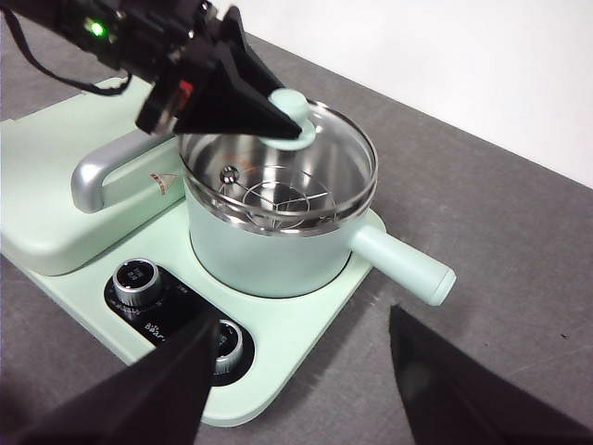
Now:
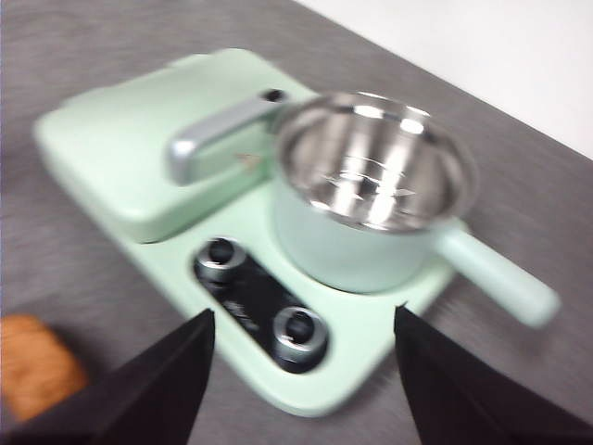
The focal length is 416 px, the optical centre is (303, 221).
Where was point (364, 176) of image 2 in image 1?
[280, 183]
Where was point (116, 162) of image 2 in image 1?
[20, 195]
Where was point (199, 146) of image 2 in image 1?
[105, 170]
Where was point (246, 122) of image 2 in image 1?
[156, 141]
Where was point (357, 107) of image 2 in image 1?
hidden
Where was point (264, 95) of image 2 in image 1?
hidden
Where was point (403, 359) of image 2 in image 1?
on the gripper
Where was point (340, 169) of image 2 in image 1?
[256, 179]
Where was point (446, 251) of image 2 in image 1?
[355, 246]
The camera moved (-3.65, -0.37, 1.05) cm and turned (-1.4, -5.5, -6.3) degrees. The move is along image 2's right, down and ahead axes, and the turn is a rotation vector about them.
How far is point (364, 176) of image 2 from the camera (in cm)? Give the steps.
Match in image 1: (280, 183)
Lens distortion: small
With the camera's turn undone = (280, 183) rotated by (1.4, 5.5, 6.3) degrees = (325, 173)
Parallax in x = 325 - 364 = -39 px
Pixels from centre = 325 - 303 = 22 px
Depth = (focal length × move right - pixels from centre × move ahead) / parallax = (416 × (-3.65) - 22 × 1.05) / (-39) = (-1518.4 - 23.1) / (-39) = -1541.5 / (-39) = 39.5 cm
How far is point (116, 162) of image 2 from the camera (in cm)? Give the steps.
Match in image 1: (20, 195)
Lens distortion: small
With the camera's turn undone = (20, 195) rotated by (1.4, 5.5, 6.3) degrees = (79, 159)
Parallax in x = 79 - 116 = -37 px
Pixels from centre = 79 - 303 = -224 px
Depth = (focal length × move right - pixels from centre × move ahead) / parallax = (416 × (-3.65) - (-224) × 1.05) / (-37) = (-1518.4 - (-235.2)) / (-37) = -1283.2 / (-37) = 34.7 cm
